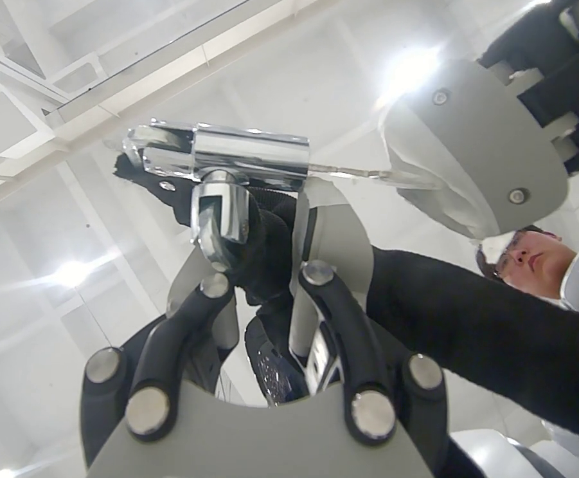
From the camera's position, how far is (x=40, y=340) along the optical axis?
3730 millimetres

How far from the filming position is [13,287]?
3683 millimetres

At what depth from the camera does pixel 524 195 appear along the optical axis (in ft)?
0.328

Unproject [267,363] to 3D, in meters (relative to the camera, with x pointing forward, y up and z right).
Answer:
(0.476, -0.182, -0.029)

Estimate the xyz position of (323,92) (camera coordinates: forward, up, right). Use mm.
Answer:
(3935, 1916, 494)

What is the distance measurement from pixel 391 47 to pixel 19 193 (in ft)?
17.842

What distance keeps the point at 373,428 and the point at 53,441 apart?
5447 millimetres

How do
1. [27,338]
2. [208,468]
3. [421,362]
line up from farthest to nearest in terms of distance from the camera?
1. [27,338]
2. [421,362]
3. [208,468]

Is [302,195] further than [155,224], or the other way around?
[155,224]

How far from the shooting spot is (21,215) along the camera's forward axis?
12.099ft

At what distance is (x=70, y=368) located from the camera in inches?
150.42

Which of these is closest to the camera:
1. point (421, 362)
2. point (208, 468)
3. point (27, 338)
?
point (208, 468)

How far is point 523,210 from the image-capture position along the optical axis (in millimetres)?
102

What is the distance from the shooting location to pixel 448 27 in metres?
3.992

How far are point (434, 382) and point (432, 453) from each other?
0.051 ft

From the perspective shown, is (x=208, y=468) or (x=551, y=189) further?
(x=551, y=189)

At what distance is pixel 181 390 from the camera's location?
0.211 feet

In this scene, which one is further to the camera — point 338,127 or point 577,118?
point 338,127

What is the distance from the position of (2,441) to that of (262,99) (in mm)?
5622

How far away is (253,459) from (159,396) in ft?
0.067

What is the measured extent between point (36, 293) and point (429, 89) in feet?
16.552

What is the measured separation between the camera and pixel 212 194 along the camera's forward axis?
83 mm

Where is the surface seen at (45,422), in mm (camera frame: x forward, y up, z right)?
(3737, -2410, -3116)
